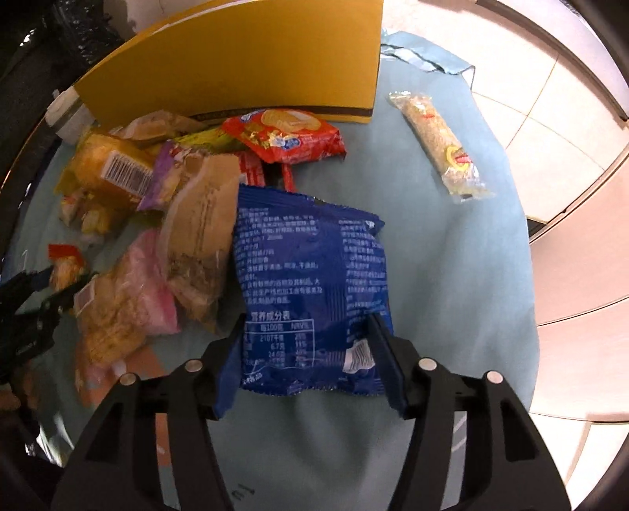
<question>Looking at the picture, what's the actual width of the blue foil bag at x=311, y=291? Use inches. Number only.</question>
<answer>2.7</answer>
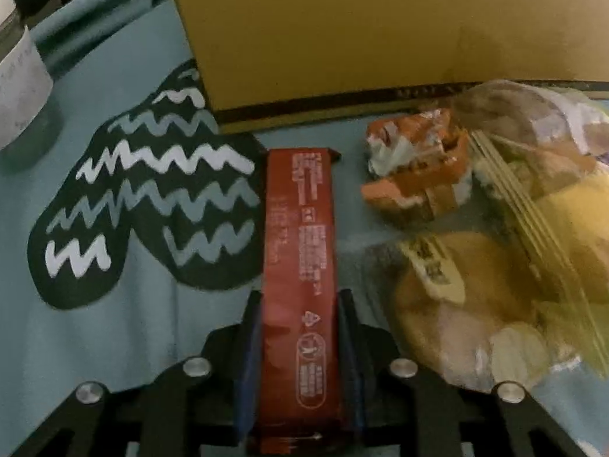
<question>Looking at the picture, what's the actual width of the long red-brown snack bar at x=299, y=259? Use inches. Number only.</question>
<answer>1.0</answer>
